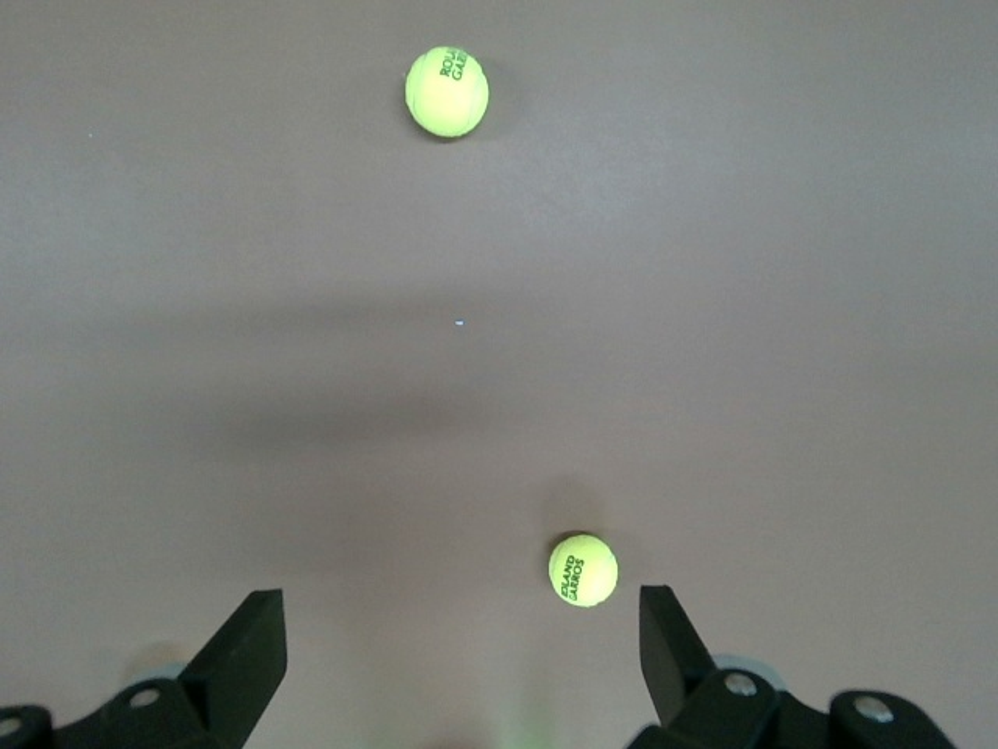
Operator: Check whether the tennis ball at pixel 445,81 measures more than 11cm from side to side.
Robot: no
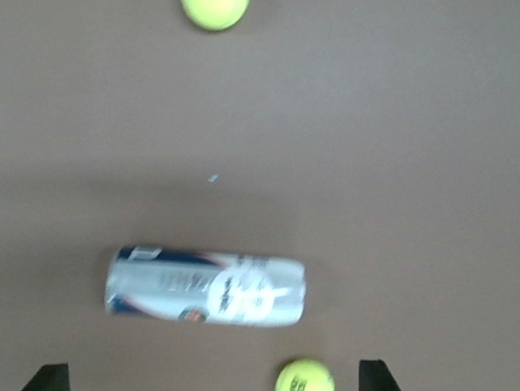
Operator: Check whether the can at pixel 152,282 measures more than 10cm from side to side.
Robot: no
